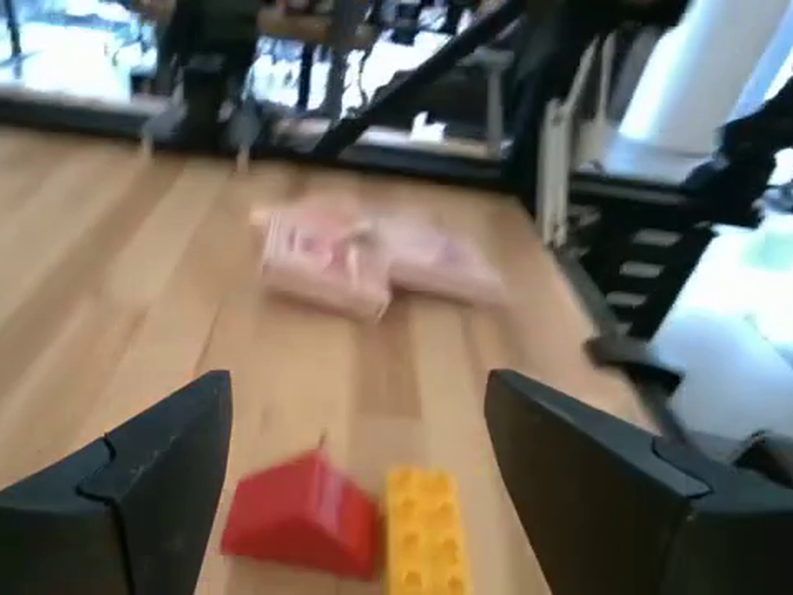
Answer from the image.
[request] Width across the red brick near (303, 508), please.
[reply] My estimate is 2.4 inches.
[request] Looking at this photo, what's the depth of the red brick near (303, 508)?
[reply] Around 8.2 inches.
